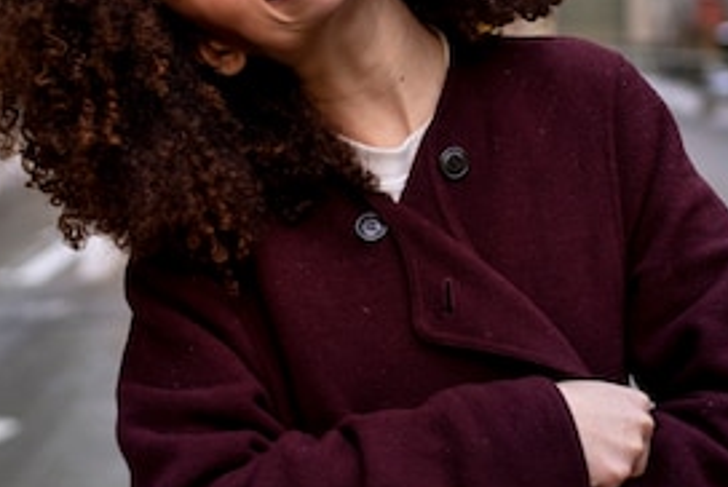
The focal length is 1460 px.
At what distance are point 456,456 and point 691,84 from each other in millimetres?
40591

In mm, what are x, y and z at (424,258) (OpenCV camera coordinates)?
(67, 16, 1634)

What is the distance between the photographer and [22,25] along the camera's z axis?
5.56 feet

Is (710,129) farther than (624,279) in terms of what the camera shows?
Yes

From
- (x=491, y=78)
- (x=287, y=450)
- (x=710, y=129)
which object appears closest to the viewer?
(x=287, y=450)

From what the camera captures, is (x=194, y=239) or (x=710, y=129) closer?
(x=194, y=239)

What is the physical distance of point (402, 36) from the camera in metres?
1.80

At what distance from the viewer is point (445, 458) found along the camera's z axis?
1.51 metres

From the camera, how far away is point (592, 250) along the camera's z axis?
1.72 meters

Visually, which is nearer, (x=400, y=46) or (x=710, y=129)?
(x=400, y=46)

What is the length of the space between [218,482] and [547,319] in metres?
0.42

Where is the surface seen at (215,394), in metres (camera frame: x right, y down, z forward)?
(-0.16, 0.16, 1.56)

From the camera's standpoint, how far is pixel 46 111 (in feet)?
5.68

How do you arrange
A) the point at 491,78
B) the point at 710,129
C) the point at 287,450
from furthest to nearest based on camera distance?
the point at 710,129
the point at 491,78
the point at 287,450

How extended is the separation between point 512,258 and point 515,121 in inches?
6.9

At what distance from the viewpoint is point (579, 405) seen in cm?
157

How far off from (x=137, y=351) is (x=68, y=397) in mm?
5658

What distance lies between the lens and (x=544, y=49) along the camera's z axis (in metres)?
1.83

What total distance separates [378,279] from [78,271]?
9.88 meters

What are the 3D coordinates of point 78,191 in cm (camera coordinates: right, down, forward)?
(-33, -6, 172)

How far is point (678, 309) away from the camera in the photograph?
1.74 metres

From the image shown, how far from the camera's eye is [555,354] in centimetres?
164

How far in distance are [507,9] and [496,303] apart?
0.44 metres
